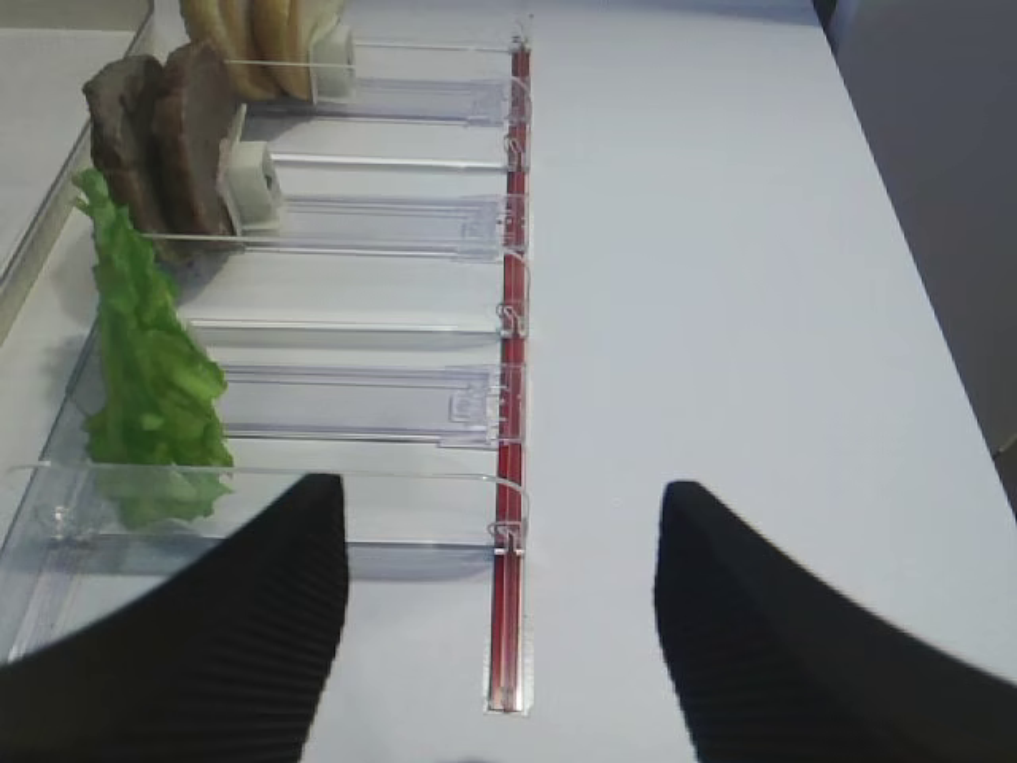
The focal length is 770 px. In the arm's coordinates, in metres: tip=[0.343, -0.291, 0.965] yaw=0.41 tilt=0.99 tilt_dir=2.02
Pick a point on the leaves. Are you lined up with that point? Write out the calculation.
Leaves: at (151, 383)
Where the gripper would land, going straight down: (534, 723)
Error right in the image ≈ -0.123 m
Error up in the image ≈ 0.091 m
Image right, in the arm's axes = (cos(yaw), sin(yaw)) = (cos(0.41), sin(0.41)) = (0.917, 0.399)
Image up, in the arm's axes = (-sin(yaw), cos(yaw)) = (-0.399, 0.917)
Move = error right × image right + error up × image up = -0.123 × (0.917, 0.399) + 0.091 × (-0.399, 0.917) = (-0.149, 0.034) m
Target = tip + move = (0.343, -0.291) + (-0.149, 0.034) = (0.194, -0.257) m
Length of the move = √((-0.149)² + 0.034²) = 0.153 m
Lined up (within 0.02 m)? 0.153 ≥ 0.02, so no
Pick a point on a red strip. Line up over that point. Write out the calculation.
Red strip: at (512, 318)
Where the gripper would land, going straight down: (534, 723)
Error right in the image ≈ -0.008 m
Error up in the image ≈ 0.175 m
Image right, in the arm's axes = (cos(yaw), sin(yaw)) = (cos(0.41), sin(0.41)) = (0.917, 0.399)
Image up, in the arm's axes = (-sin(yaw), cos(yaw)) = (-0.399, 0.917)
Move = error right × image right + error up × image up = -0.008 × (0.917, 0.399) + 0.175 × (-0.399, 0.917) = (-0.077, 0.157) m
Target = tip + move = (0.343, -0.291) + (-0.077, 0.157) = (0.266, -0.134) m
Length of the move = √((-0.077)² + 0.157²) = 0.175 m
Lined up before the move (within 0.02 m)? 0.175 ≥ 0.02, so no
